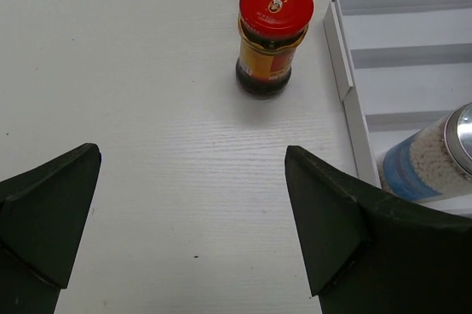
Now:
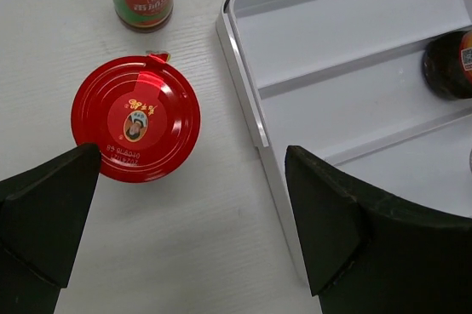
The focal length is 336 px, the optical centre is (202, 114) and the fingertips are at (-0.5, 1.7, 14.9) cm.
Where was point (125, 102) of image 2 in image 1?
out of view
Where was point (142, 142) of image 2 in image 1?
[278, 14]
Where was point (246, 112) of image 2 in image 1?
[338, 73]
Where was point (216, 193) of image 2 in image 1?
[305, 128]
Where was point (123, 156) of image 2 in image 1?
[265, 18]
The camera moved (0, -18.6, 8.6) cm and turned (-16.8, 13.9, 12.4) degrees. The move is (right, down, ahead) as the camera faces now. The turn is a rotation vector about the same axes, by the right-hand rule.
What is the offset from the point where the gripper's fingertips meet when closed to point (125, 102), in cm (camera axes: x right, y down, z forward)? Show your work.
In image 1: out of view, so can't triangulate
Estimated depth ≈ 16.9 cm
Right of the camera = (x - centre x) × depth / focal length = (125 - 202) × 16.9 / 336 = -3.9 cm
Down from the camera = (y - centre y) × depth / focal length = (102 - 114) × 16.9 / 336 = -0.6 cm
From the fingertips = (right, down, depth) - fingertips = (-3.9, -0.6, 16.9) - (-0.5, 1.7, 14.9) = (-3.4, -2.3, 2.0) cm
Between the fingers? no
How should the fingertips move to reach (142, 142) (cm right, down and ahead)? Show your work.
In image 1: (278, 14)
Lens distortion: small
Corrected for the turn = (278, 14) rotated by (16.8, -13.9, -12.4) degrees = (163, -111)
Parallax in y = -111 - 142 = -253 px
Pixels from centre = -111 - 114 = -225 px
Depth = (focal length × move down - pixels from centre × move ahead) / parallax = (336 × (-18.6) - (-225) × 8.6) / (-253) = (-6249.6 - (-1935)) / (-253) = -4314.6 / (-253) = 17.1 cm
Right of the camera = (x - centre x) × depth / focal length = (142 - 202) × 17.1 / 336 = -3.1 cm
Down from the camera = (y - centre y) × depth / focal length = (142 - 114) × 17.1 / 336 = 1.4 cm
From the fingertips = (right, down, depth) - fingertips = (-3.1, 1.4, 17.1) - (-0.5, 1.7, 14.9) = (-2.6, -0.3, 2.2) cm
Between the fingers? maybe
